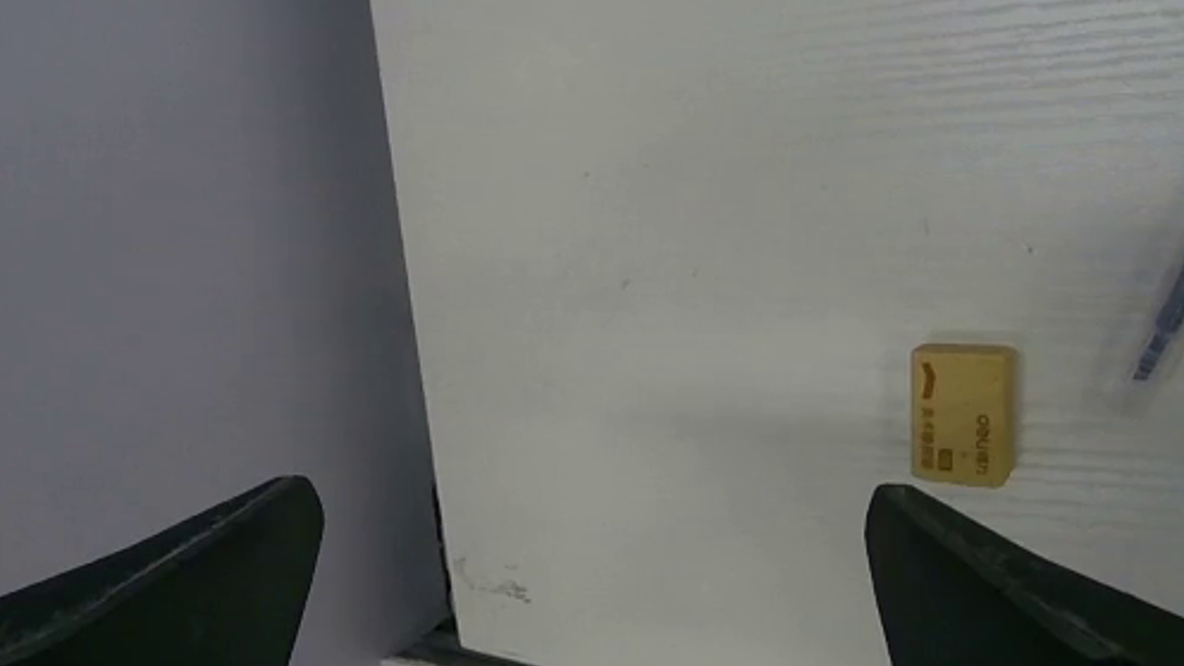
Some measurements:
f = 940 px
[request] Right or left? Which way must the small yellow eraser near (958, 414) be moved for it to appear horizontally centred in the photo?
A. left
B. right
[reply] A
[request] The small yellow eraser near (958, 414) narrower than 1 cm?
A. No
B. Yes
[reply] A
